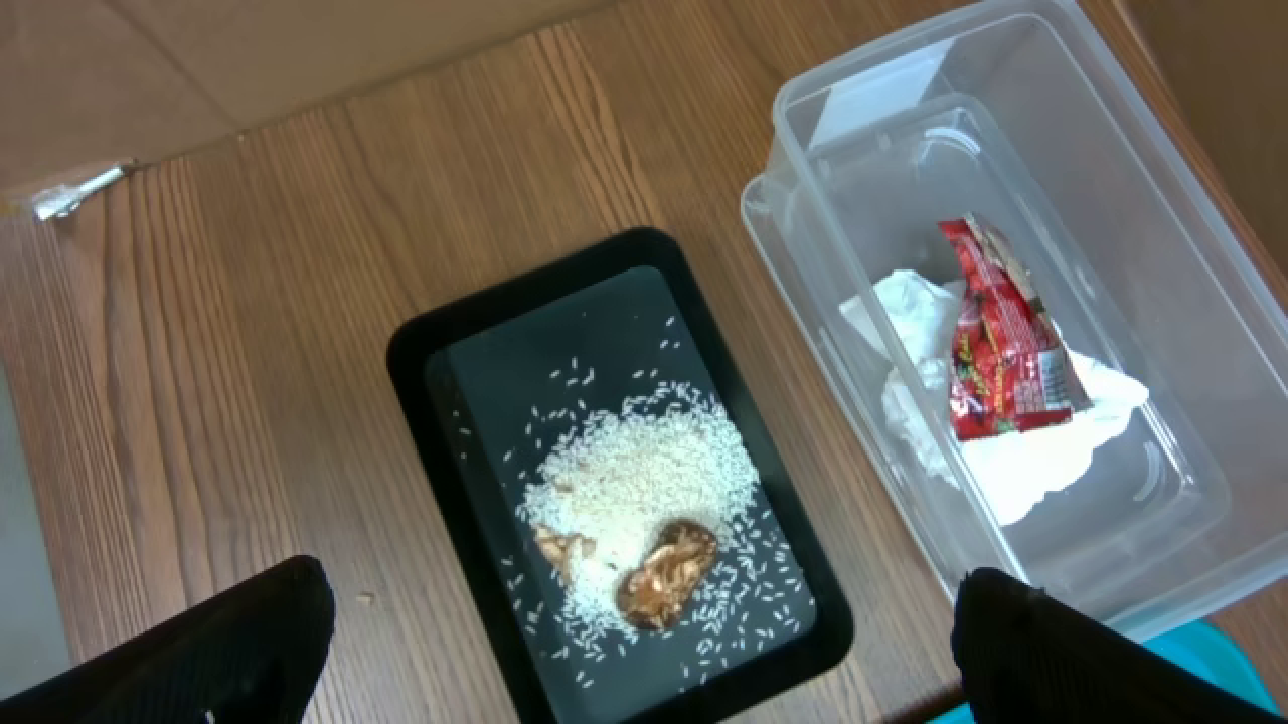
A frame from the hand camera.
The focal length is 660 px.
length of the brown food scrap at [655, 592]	69 millimetres
